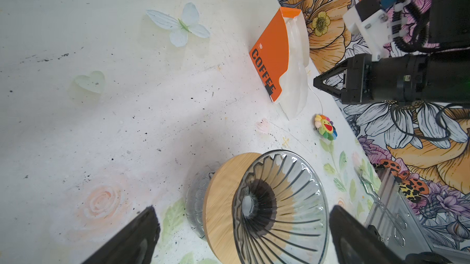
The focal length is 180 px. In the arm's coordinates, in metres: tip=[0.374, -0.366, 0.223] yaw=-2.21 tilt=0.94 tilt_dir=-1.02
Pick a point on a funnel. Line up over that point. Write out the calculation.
Funnel: at (280, 211)
Going straight down, the gripper lands at: (179, 202)
Gap right in the image: about 0.098 m
Gap up in the image: about -0.007 m
Image right, in the arm's axes = (cos(yaw), sin(yaw)) = (cos(-2.21), sin(-2.21)) = (-0.597, -0.803)
Image up, in the arm's axes = (-sin(yaw), cos(yaw)) = (0.803, -0.597)
Move = gap right * image right + gap up * image up = 0.098 * (-0.597, -0.803) + (-0.007) * (0.803, -0.597) = (-0.064, -0.075) m
New position = tip + move = (0.374, -0.366) + (-0.064, -0.075) = (0.310, -0.441) m
Length of the move = sqrt((-0.064)^2 + (-0.075)^2) = 0.099 m
Lined up already (within 0.02 m)? 0.099 >= 0.02, so no
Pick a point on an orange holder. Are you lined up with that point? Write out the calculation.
Orange holder: at (271, 55)
Going straight down, the gripper lands at: (179, 202)
Gap right in the image: about 0.135 m
Gap up in the image: about 0.255 m
Image right, in the arm's axes = (cos(yaw), sin(yaw)) = (cos(-2.21), sin(-2.21)) = (-0.597, -0.803)
Image up, in the arm's axes = (-sin(yaw), cos(yaw)) = (0.803, -0.597)
Move = gap right * image right + gap up * image up = 0.135 * (-0.597, -0.803) + 0.255 * (0.803, -0.597) = (0.124, -0.261) m
New position = tip + move = (0.374, -0.366) + (0.124, -0.261) = (0.498, -0.627) m
Length of the move = sqrt(0.124^2 + (-0.261)^2) = 0.289 m
Lined up (within 0.02 m)? 0.289 >= 0.02, so no
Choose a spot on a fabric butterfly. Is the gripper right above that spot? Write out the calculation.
Fabric butterfly: at (179, 24)
Going straight down, the gripper lands at: (179, 202)
Gap right in the image: about -0.041 m
Gap up in the image: about 0.306 m
Image right, in the arm's axes = (cos(yaw), sin(yaw)) = (cos(-2.21), sin(-2.21)) = (-0.597, -0.803)
Image up, in the arm's axes = (-sin(yaw), cos(yaw)) = (0.803, -0.597)
Move = gap right * image right + gap up * image up = -0.041 * (-0.597, -0.803) + 0.306 * (0.803, -0.597) = (0.270, -0.150) m
New position = tip + move = (0.374, -0.366) + (0.270, -0.150) = (0.644, -0.516) m
Length of the move = sqrt(0.270^2 + (-0.150)^2) = 0.309 m
Lined up (within 0.02 m)? 0.309 >= 0.02, so no
